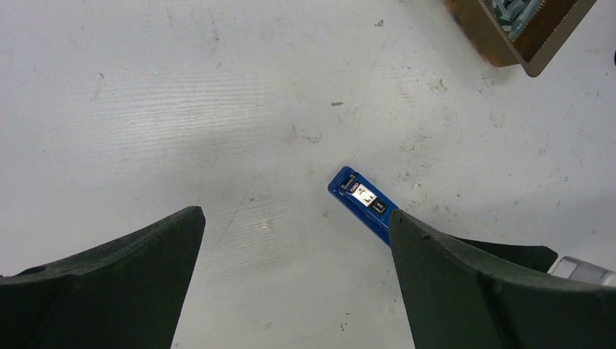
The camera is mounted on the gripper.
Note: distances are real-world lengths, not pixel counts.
Q: Between the spot at pixel (399, 230) and the spot at pixel (234, 234), what's the distance?
A: Roughly 19.8 centimeters.
Q: Give an estimate of the distance between the spot at pixel (406, 158) and the spot at pixel (122, 279).
A: Roughly 30.6 centimeters.
Q: Between the spot at pixel (234, 234) and the spot at pixel (122, 279), which is at greater depth?
A: The spot at pixel (234, 234).
Q: Is the spot at pixel (406, 158) farther from the camera than the spot at pixel (245, 135), or is it the other way around?
A: The spot at pixel (406, 158).
Q: Estimate the distance from the camera to the spot at pixel (298, 65).
A: Roughly 29.4 centimeters.
Q: I need to know which is nearer the camera, the spot at pixel (399, 230) or the spot at pixel (145, 140).
A: The spot at pixel (399, 230).
